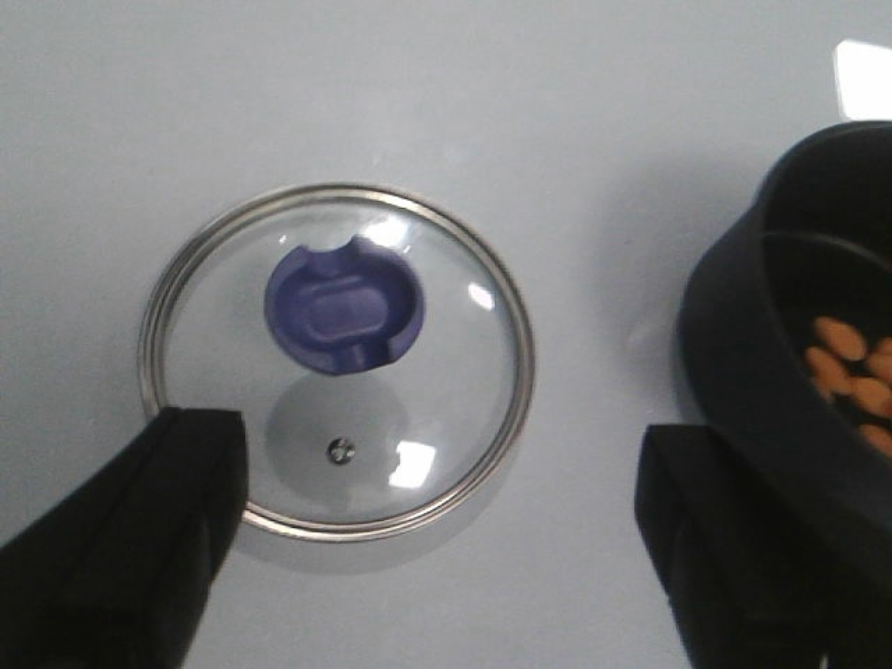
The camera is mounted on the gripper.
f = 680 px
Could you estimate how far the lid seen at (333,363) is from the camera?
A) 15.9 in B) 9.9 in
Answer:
B) 9.9 in
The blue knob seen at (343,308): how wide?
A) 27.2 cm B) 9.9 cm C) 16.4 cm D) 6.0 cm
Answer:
D) 6.0 cm
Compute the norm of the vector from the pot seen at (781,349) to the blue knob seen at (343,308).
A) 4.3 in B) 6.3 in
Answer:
B) 6.3 in
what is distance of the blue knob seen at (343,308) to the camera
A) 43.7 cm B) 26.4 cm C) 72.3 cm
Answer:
B) 26.4 cm
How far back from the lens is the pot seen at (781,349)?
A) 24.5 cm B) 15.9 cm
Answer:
A) 24.5 cm
